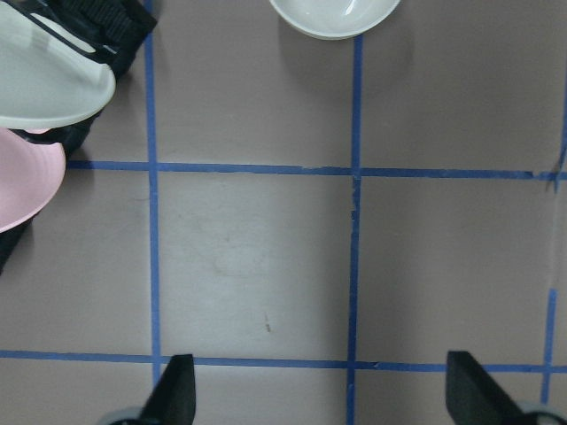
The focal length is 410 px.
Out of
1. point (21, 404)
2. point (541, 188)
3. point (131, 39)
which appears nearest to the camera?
point (131, 39)

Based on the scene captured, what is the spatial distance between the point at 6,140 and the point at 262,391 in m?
0.418

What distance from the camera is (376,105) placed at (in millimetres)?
475

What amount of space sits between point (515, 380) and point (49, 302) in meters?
0.584

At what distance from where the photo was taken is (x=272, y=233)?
0.492 metres

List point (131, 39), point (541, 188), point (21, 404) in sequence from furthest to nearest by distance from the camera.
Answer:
point (21, 404), point (541, 188), point (131, 39)

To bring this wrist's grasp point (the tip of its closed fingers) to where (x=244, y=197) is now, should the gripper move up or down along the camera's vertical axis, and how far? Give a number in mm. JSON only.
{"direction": "up", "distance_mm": 77}

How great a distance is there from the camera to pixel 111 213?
49.2 centimetres

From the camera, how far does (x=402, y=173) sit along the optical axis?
0.483 metres

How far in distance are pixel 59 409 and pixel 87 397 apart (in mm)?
40

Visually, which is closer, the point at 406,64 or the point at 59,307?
the point at 406,64

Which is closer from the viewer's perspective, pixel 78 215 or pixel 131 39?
pixel 131 39

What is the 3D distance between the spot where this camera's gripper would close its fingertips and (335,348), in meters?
0.366

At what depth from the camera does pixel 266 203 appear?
489 millimetres

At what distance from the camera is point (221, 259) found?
496mm

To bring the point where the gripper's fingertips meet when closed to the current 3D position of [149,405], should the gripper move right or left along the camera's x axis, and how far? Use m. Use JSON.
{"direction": "left", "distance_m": 0.050}

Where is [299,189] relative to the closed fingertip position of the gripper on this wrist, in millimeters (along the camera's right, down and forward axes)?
(3, -87, 326)

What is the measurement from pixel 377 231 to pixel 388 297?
8.2cm

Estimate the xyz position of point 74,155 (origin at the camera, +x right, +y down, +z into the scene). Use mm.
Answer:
(-249, -69, 484)

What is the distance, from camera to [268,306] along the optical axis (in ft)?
1.647

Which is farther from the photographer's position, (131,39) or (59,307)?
(59,307)

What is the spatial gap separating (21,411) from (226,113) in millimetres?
456

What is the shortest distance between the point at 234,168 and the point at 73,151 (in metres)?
0.188

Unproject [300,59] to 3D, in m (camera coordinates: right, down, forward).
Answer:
(0.017, -0.177, 0.470)

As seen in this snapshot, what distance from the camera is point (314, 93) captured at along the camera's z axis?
1.557ft

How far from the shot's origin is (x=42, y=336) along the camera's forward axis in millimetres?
509

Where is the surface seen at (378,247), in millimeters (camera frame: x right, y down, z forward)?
(111, 40, 493)
